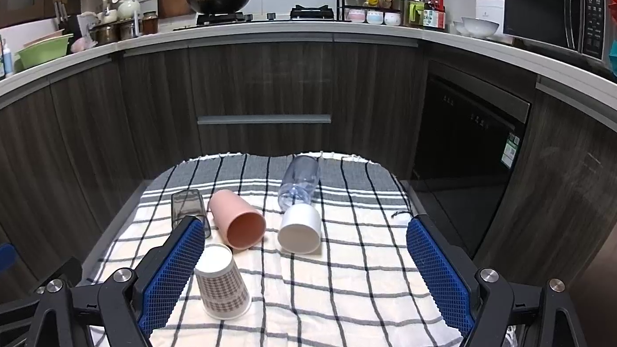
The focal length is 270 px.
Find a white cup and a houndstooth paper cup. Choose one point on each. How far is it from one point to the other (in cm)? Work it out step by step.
White cup: pixel (300, 231), depth ≈ 40.2 cm
Houndstooth paper cup: pixel (224, 289), depth ≈ 28.4 cm
Offset in the image plane ≈ 9.9 cm
Depth offset = 40.2 − 28.4 = 11.8 cm
Distance = √(offset in the image plane² + depth offset²) = √(9.9² + 11.8²) = 15.4 cm
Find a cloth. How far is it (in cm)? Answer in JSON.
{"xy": [341, 329], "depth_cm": 29.1}
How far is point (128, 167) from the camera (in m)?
1.145
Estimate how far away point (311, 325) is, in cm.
29.7
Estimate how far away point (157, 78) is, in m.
1.054
